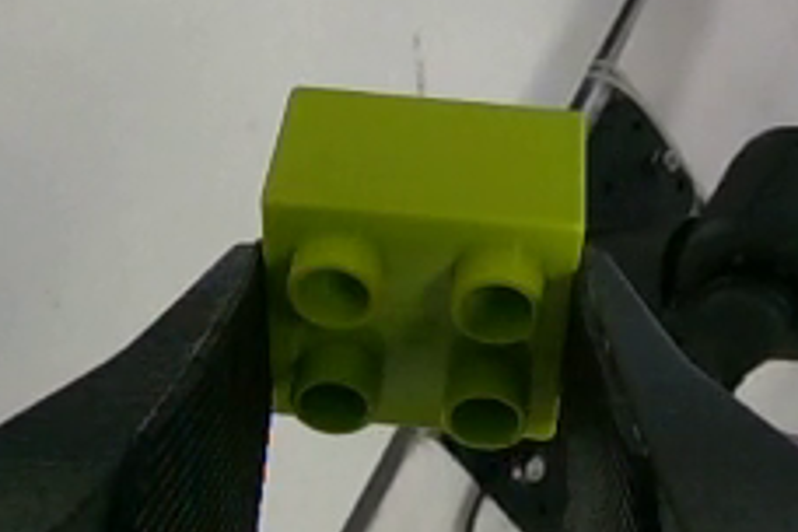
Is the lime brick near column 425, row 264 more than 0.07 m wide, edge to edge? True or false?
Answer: false
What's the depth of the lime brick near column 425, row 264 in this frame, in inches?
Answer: Close to 5.2 in.
